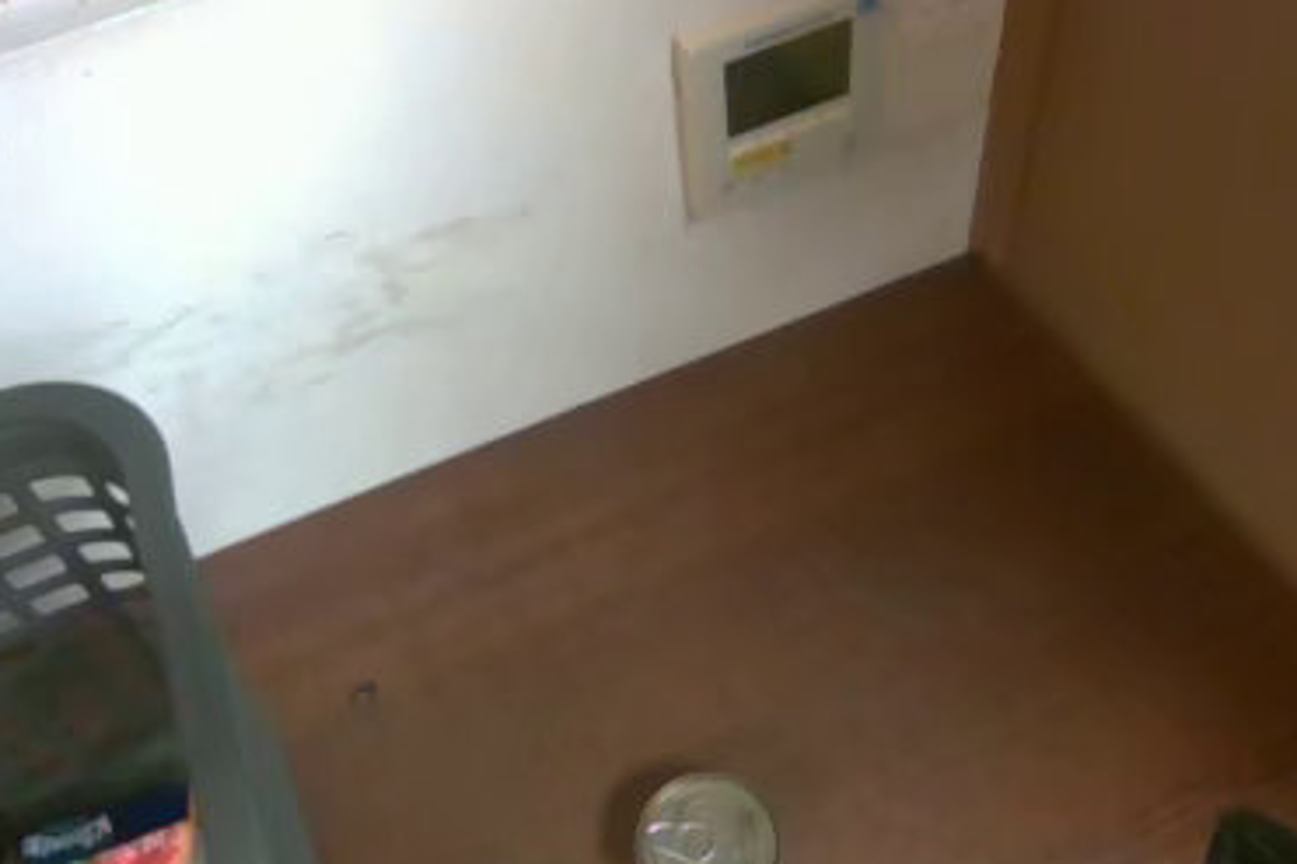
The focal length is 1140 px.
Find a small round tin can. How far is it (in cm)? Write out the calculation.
Location: (707, 844)
Opposite edges: (638, 853), (777, 853)
Apparent span = 777 − 638 = 139 px
Real span ≈ 7.1 cm
Distance = focal length × real span ÷ apparent span = 1140 × 7.1 ÷ 139 = 58.2 cm
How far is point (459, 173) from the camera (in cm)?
62.2
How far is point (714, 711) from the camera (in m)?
0.658
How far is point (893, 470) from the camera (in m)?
0.748
